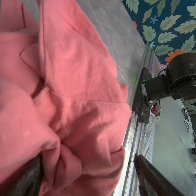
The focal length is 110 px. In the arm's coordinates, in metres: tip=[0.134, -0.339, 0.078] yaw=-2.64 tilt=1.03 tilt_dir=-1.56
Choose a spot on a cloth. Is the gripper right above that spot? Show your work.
Cloth: pixel (76, 85)
Where the gripper would land: (90, 162)
Error right in the image ≈ -0.021 m
Error up in the image ≈ 0.062 m
Image right, in the arm's axes = (cos(yaw), sin(yaw)) = (cos(-2.64), sin(-2.64)) = (-0.877, -0.481)
Image up, in the arm's axes = (-sin(yaw), cos(yaw)) = (0.481, -0.877)
Move = error right × image right + error up × image up = -0.021 × (-0.877, -0.481) + 0.062 × (0.481, -0.877) = (0.048, -0.044) m
New position = tip + move = (0.134, -0.339) + (0.048, -0.044) = (0.182, -0.383) m
Length of the move = √(0.048² + (-0.044)²) = 0.065 m
Lined up (within 0.02 m)? 0.065 ≥ 0.02, so no
